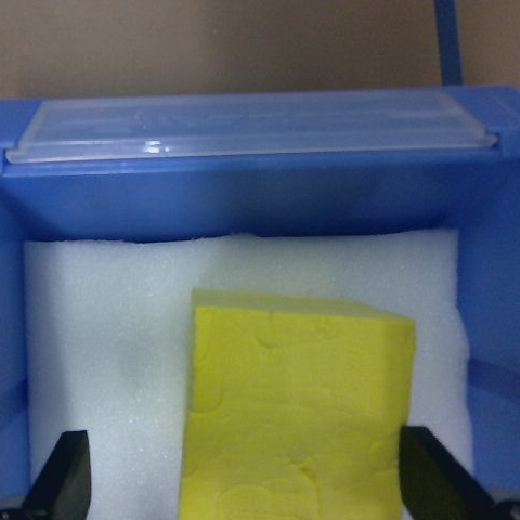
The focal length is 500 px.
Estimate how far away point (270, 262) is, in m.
0.19
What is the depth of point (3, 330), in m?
0.18
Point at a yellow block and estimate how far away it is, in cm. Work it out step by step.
Pixel: (299, 412)
Endpoints: (190, 404), (406, 419)
Size in the image = sqrt((406 - 190)^2 + (419 - 404)^2) = 217 px
Physical size: about 6.2 cm
Depth = focal length * physical size / size in the image = 500 * 6.2 / 217 = 14.3 cm
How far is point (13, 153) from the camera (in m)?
0.16
